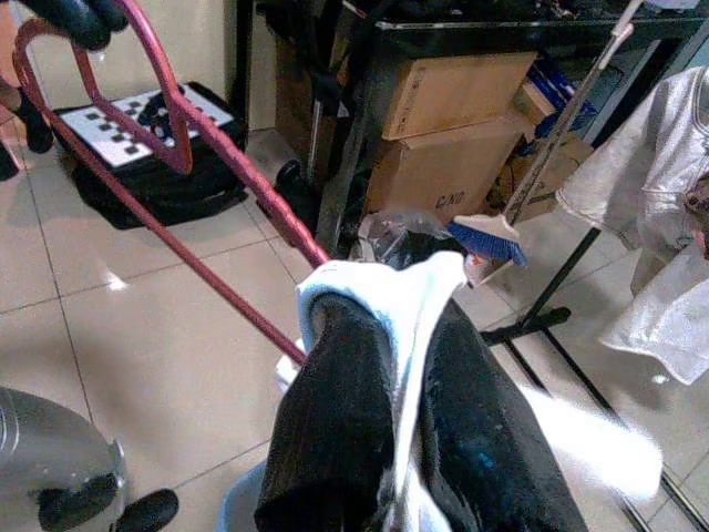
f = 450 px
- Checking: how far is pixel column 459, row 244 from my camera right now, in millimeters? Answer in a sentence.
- Looking through the camera, pixel column 459, row 244 is about 1256mm away.
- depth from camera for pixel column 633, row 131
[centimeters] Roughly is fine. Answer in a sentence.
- From where the picture was taken, pixel column 633, row 131 is about 79cm away.
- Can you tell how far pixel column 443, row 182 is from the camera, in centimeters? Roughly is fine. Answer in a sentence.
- The estimated depth of pixel column 443, row 182 from the camera is 123cm.
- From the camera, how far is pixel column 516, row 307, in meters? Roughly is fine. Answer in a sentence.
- Pixel column 516, row 307 lies at roughly 1.27m from the camera.
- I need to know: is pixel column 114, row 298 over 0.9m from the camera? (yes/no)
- Yes.
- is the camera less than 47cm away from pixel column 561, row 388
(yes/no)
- No.
